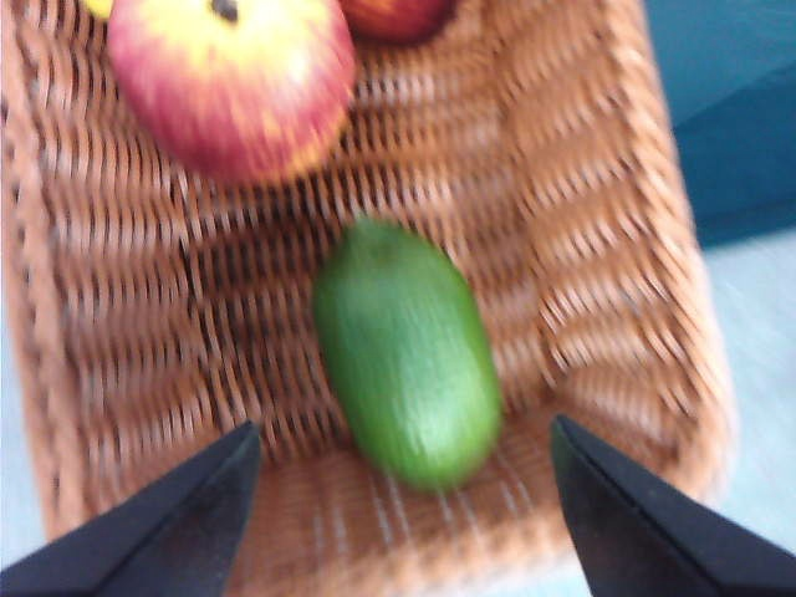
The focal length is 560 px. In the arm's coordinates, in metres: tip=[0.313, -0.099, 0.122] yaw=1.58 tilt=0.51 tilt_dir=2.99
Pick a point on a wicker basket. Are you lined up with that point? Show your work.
Wicker basket: at (586, 250)
Where the gripper would land: (398, 422)
Error right in the picture ≈ 0.067 m
Error up in the picture ≈ 0.055 m
Picture right, in the arm's axes = (cos(yaw), sin(yaw)) = (cos(1.58), sin(1.58)) = (-0.009, 1.000)
Picture up, in the arm's axes = (-sin(yaw), cos(yaw)) = (-1.000, -0.009)
Move = error right × picture right + error up × picture up = 0.067 × (-0.009, 1.000) + 0.055 × (-1.000, -0.009) = (-0.056, 0.067) m
Goal = tip + move = (0.313, -0.099) + (-0.056, 0.067) = (0.257, -0.032) m
Length of the move = √((-0.056)² + 0.067²) = 0.087 m
Lined up (within 0.02 m)? 0.087 ≥ 0.02, so no
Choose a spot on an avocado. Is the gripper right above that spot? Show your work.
Avocado: at (406, 353)
Where the gripper would land: (398, 422)
Error right in the picture ≈ 0.002 m
Error up in the picture ≈ 0.019 m
Picture right, in the arm's axes = (cos(yaw), sin(yaw)) = (cos(1.58), sin(1.58)) = (-0.009, 1.000)
Picture up, in the arm's axes = (-sin(yaw), cos(yaw)) = (-1.000, -0.009)
Move = error right × picture right + error up × picture up = 0.002 × (-0.009, 1.000) + 0.019 × (-1.000, -0.009) = (-0.019, 0.002) m
Goal = tip + move = (0.313, -0.099) + (-0.019, 0.002) = (0.294, -0.097) m
Length of the move = √((-0.019)² + 0.002²) = 0.019 m
Lined up (within 0.02 m)? 0.019 < 0.02, so yes
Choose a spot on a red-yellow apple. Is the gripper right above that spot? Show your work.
Red-yellow apple: at (230, 82)
Where the gripper would land: (398, 422)
Error right in the picture ≈ -0.046 m
Error up in the picture ≈ 0.090 m
Picture right, in the arm's axes = (cos(yaw), sin(yaw)) = (cos(1.58), sin(1.58)) = (-0.009, 1.000)
Picture up, in the arm's axes = (-sin(yaw), cos(yaw)) = (-1.000, -0.009)
Move = error right × picture right + error up × picture up = -0.046 × (-0.009, 1.000) + 0.090 × (-1.000, -0.009) = (-0.090, -0.047) m
Goal = tip + move = (0.313, -0.099) + (-0.090, -0.047) = (0.223, -0.146) m
Length of the move = √((-0.090)² + (-0.047)²) = 0.102 m
Lined up (within 0.02 m)? 0.102 ≥ 0.02, so no
